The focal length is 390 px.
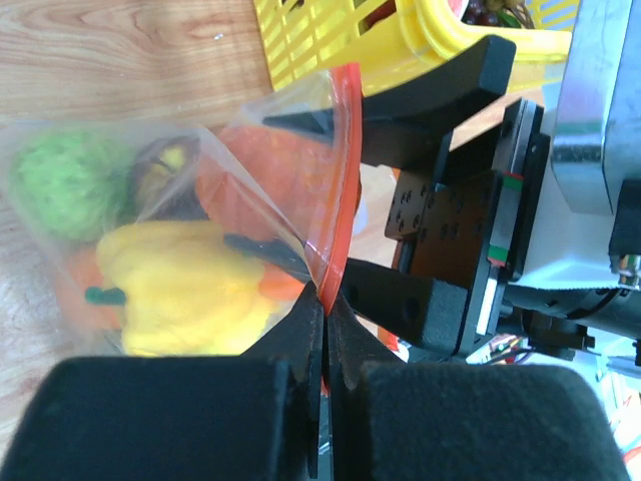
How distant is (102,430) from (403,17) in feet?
0.688

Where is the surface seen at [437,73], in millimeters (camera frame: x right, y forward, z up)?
(40, 142, 62)

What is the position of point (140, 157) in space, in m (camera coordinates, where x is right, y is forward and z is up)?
(-0.159, 0.333, 0.074)

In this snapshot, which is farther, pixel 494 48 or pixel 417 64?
pixel 417 64

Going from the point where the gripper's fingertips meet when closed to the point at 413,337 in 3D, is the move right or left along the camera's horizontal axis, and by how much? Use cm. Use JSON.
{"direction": "right", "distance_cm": 2.7}

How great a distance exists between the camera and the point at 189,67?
0.351 m

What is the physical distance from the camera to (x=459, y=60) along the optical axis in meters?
0.132

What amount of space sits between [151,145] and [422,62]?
0.241m

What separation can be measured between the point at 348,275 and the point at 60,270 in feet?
0.854

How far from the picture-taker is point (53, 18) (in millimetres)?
298

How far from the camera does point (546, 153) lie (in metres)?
0.122

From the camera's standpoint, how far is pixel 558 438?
31 mm

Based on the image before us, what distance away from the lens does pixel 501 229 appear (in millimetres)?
117

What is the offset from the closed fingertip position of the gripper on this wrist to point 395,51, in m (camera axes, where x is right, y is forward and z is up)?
(0.039, 0.066, 0.125)

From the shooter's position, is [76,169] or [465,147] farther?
[76,169]

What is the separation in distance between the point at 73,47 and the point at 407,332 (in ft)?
1.123

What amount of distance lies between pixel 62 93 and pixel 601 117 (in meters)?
0.357

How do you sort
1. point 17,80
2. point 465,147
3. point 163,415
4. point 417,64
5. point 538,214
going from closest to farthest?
point 163,415, point 538,214, point 465,147, point 417,64, point 17,80

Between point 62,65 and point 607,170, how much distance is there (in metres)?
0.367

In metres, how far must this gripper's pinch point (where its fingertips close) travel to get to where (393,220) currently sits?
0.072

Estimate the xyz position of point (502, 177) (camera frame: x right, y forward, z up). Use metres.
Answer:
(0.054, 0.119, 0.020)

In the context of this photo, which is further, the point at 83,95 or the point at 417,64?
the point at 83,95

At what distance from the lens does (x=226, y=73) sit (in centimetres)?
36.8

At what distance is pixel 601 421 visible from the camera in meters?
0.032

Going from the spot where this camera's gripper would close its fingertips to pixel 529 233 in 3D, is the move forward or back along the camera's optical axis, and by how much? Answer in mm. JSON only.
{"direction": "back", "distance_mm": 34}

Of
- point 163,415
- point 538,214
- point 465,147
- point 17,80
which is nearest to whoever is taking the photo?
point 163,415

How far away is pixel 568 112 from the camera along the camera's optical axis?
0.077m
